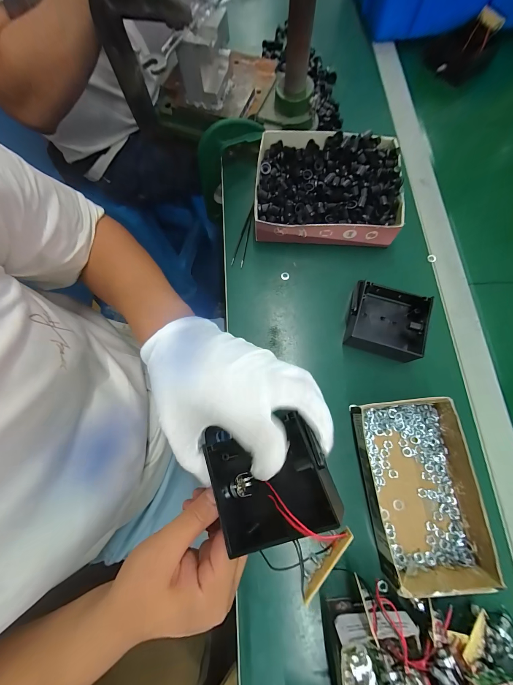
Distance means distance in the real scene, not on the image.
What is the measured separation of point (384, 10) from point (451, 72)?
0.156m

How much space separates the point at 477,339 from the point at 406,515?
0.783ft

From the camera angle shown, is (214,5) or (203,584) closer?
(203,584)

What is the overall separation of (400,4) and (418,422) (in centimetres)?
67.3

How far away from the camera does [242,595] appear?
273mm

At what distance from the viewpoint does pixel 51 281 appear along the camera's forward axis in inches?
11.26

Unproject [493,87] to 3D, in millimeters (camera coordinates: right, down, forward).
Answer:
(447, -480, 477)

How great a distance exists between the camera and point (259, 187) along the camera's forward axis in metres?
0.359

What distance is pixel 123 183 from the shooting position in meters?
0.614

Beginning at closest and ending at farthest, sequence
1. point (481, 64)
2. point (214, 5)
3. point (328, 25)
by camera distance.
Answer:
point (214, 5)
point (481, 64)
point (328, 25)

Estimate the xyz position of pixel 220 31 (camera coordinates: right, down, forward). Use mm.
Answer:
(-48, -420, 342)

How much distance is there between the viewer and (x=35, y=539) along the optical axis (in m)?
0.208

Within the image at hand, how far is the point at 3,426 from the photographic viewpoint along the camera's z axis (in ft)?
0.568

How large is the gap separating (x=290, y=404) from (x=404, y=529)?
23.5 centimetres

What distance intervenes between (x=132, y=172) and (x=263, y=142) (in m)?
0.369

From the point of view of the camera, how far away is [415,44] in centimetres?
46.6

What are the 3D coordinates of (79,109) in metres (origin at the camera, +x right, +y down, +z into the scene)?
(-0.355, -0.467, 0.507)

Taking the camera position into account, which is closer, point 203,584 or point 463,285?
point 203,584

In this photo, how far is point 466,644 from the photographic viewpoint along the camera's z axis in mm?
233

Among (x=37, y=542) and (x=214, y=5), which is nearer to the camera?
(x=37, y=542)

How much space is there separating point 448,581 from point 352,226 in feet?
1.311

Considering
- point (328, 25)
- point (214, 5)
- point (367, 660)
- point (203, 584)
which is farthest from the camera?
point (328, 25)

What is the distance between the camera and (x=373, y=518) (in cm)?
27.0
